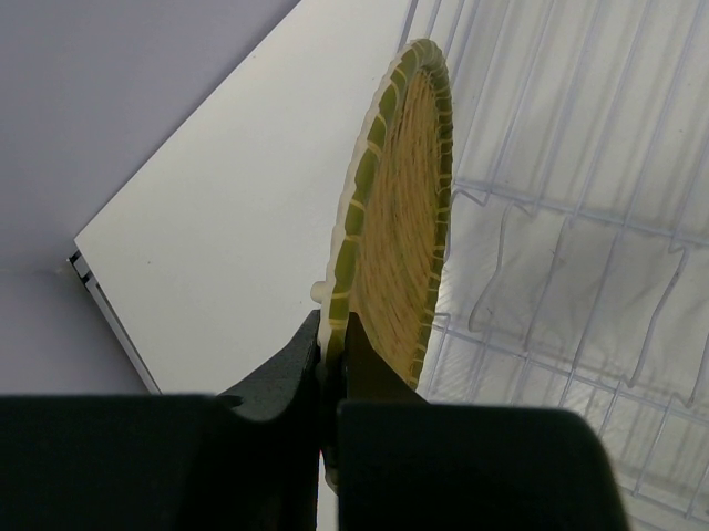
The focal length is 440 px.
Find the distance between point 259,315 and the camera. Around 15.7 inches
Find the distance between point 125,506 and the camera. Around 1.1 inches
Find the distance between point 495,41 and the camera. Around 13.1 inches
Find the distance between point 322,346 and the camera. Around 4.3 inches
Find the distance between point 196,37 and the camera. Around 14.1 inches
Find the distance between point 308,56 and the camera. Around 15.0 inches
